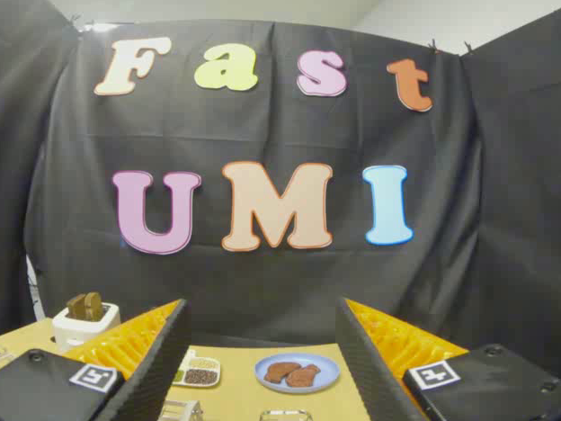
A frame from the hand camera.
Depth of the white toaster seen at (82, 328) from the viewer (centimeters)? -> 45.2 cm
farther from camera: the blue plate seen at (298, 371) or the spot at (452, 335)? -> The spot at (452, 335)
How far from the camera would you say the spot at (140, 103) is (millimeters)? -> 953 mm
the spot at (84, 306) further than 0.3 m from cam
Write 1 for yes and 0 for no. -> 1
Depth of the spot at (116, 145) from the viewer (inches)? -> 36.5 in
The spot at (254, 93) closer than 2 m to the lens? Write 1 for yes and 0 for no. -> 1
